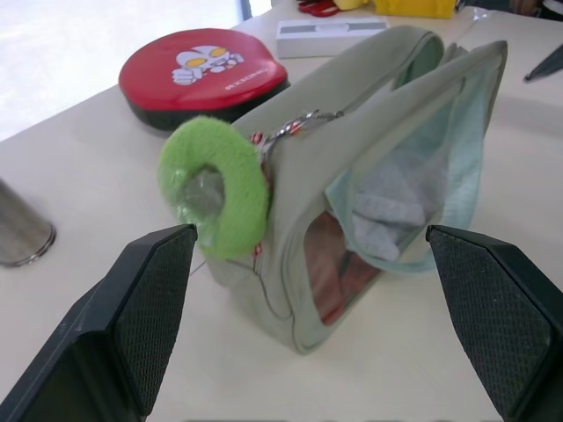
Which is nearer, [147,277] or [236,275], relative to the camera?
[147,277]

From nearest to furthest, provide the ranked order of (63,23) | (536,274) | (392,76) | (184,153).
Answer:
(536,274) < (184,153) < (392,76) < (63,23)

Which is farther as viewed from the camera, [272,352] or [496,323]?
[272,352]

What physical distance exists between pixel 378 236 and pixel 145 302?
0.227m

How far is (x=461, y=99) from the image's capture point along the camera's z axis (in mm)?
232

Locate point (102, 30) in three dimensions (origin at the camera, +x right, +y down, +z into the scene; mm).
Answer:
(-382, -391, 742)

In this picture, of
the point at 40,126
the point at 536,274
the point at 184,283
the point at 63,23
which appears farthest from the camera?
the point at 63,23

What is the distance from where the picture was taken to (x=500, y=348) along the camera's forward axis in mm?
69

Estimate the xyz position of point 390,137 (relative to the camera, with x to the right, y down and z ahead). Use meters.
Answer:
(0.059, -0.040, 0.188)

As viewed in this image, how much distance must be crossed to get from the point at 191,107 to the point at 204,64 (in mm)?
88

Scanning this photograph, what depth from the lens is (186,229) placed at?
9.8 cm

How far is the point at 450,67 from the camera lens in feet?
0.671

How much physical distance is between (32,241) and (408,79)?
37.1cm

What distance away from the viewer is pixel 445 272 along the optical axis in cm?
9.3

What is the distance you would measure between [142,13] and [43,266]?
68.5cm

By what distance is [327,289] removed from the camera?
24.1 centimetres

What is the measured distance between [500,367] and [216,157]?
0.453ft

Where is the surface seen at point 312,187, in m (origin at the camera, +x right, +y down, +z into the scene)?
(0.015, -0.012, 0.166)

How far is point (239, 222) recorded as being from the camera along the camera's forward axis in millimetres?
171

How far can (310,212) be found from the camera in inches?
6.55

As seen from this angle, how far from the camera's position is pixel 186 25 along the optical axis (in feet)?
2.898

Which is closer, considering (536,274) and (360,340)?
(536,274)

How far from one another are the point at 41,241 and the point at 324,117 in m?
0.317
